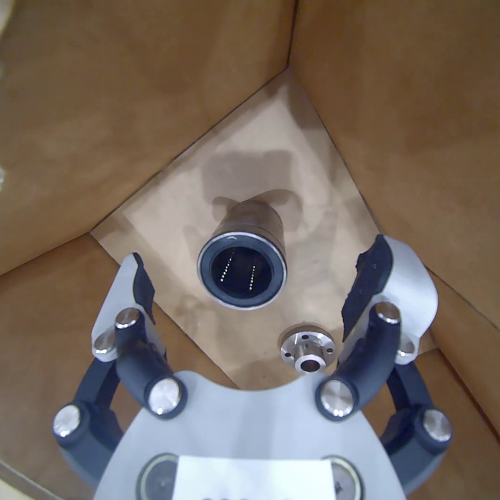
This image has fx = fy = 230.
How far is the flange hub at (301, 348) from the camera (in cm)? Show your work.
Real size ≈ 5.5 cm
Endpoints: (280, 351), (335, 344)
Size in pixels = √((335 − 280)² + (351 − 344)²) = 55 px
Depth = focal length × real size / size in pixels = 230 × 5.5 / 55 = 23.0 cm
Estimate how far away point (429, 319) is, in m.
0.08
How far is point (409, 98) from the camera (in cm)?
5.8
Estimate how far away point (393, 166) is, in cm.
9.4
